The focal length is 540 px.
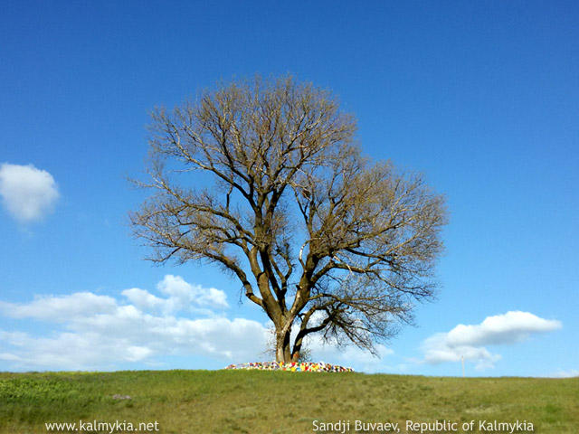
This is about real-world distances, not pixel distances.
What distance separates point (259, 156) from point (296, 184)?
2.21 metres

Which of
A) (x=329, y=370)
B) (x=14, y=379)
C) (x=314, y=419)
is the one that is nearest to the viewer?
(x=314, y=419)

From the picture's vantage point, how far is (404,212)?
2483 cm

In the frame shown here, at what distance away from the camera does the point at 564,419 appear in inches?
536

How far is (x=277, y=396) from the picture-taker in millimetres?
16766

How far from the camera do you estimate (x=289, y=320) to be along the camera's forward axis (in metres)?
24.6

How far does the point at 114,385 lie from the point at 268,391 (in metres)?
5.38

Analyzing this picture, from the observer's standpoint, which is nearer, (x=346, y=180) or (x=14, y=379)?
(x=14, y=379)

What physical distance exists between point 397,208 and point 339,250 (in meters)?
3.30

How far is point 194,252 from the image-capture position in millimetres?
25047

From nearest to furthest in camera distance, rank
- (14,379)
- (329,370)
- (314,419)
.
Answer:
1. (314,419)
2. (14,379)
3. (329,370)

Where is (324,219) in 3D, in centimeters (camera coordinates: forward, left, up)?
(2591, -168, -11)

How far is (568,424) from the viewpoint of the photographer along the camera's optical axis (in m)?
13.2

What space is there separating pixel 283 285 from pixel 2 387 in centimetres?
1274

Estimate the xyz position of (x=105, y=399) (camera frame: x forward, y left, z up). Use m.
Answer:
(16.55, 5.68, -5.62)

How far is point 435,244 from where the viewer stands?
976 inches

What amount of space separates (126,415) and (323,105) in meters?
16.6

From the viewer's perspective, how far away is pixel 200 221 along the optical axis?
83.8 ft

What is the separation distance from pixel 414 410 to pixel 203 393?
6.72 metres

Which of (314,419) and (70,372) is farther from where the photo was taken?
(70,372)

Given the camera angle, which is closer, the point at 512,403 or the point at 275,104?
the point at 512,403

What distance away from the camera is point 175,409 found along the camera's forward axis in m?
15.8

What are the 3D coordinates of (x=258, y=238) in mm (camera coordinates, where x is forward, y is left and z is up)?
(24406, 1419, -967)
